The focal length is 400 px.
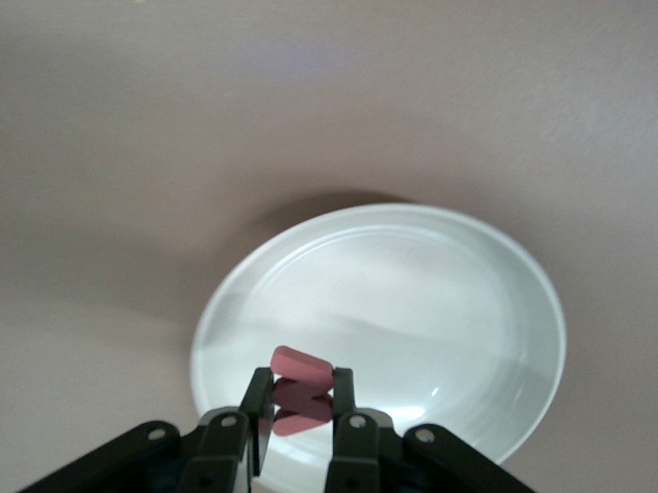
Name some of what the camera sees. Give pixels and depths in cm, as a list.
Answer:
- plate (411, 298): 21.9 cm

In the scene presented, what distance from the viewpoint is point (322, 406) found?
15.1 cm

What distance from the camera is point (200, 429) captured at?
12.0 cm

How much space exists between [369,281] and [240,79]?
118 mm

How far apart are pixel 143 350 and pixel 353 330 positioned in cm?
12.3

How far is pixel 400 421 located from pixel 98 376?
187 millimetres

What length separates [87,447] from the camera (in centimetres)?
25.7

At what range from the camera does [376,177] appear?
198mm

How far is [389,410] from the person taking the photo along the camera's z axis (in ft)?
0.81

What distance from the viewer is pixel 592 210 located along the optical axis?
20.9 cm

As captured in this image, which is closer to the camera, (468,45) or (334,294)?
(468,45)

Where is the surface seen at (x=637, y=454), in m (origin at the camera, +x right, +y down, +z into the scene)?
(0.213, 0.144, 0.275)

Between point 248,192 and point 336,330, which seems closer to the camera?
point 248,192

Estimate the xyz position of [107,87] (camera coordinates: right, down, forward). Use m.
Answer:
(-0.102, -0.073, 0.179)

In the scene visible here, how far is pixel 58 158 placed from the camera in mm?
189

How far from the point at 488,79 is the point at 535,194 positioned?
0.06 meters

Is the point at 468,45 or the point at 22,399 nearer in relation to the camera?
the point at 468,45

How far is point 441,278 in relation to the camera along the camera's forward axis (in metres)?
0.21
